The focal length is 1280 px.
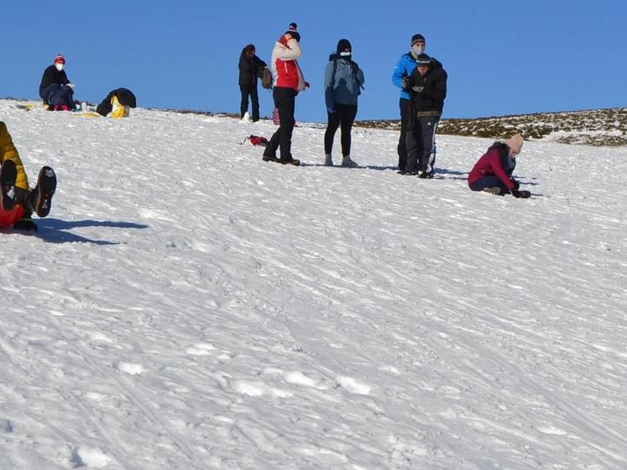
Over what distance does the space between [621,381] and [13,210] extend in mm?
5242

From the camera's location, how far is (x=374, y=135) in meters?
30.1

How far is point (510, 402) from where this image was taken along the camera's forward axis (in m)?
7.20

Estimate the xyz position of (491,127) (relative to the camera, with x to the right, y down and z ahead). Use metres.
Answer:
(9.68, -5.85, 69.04)

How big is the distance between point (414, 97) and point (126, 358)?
11.3 meters

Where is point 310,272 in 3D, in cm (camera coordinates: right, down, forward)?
(-2, 32, 1068)

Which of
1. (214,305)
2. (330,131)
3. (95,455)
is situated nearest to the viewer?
(95,455)

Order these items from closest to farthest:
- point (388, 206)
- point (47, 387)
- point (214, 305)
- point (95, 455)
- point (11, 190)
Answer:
point (95, 455)
point (47, 387)
point (214, 305)
point (11, 190)
point (388, 206)

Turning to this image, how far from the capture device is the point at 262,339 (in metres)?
8.00

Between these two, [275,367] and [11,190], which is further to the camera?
[11,190]

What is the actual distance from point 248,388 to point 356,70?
11265mm

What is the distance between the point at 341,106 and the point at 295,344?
10.2 metres

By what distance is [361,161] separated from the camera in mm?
21176

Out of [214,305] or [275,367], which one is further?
[214,305]

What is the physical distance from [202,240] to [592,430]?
18.7ft

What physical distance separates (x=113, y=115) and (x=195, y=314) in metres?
21.0

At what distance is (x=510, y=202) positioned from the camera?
692 inches

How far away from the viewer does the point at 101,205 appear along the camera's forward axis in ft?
44.1

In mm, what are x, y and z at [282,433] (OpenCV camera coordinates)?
(-140, 924, 5968)

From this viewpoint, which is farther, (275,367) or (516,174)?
(516,174)

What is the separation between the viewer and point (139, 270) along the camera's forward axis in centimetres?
993

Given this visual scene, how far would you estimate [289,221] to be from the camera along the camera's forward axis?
1352cm

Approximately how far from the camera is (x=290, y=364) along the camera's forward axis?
7.42 meters
